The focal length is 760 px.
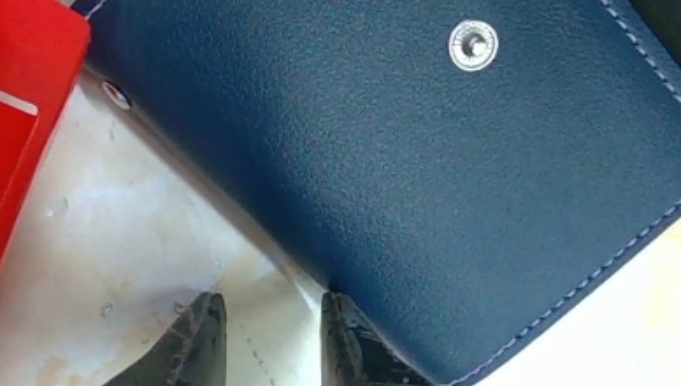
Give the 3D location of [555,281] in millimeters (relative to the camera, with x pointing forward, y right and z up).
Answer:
(150, 41, -17)

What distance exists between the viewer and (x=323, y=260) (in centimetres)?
14.2

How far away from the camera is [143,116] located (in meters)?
0.133

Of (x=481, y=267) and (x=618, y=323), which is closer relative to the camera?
(x=481, y=267)

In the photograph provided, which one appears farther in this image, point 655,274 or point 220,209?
point 655,274

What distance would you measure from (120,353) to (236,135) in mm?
50

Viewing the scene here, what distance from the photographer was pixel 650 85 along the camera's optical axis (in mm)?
141

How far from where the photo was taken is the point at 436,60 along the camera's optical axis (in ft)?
0.444

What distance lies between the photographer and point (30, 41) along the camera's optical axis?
99mm

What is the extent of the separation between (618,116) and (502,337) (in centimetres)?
4.7

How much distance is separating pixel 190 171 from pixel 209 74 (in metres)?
0.025

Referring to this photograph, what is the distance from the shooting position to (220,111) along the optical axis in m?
0.132

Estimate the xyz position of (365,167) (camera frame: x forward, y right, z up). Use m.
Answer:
(0.138, 0.004, 0.005)

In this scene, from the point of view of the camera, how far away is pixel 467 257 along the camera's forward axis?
0.145 meters

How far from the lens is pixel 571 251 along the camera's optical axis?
148 millimetres

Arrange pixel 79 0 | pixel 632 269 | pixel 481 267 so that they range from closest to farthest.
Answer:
pixel 79 0 < pixel 481 267 < pixel 632 269

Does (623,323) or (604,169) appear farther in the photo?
(623,323)

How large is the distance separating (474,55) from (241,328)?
2.77 inches

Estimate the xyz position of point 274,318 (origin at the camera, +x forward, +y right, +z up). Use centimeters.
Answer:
(15.7, -1.4, -2.6)

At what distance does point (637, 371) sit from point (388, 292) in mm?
83

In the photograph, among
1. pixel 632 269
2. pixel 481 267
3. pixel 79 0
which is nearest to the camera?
pixel 79 0

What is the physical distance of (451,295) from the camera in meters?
0.147
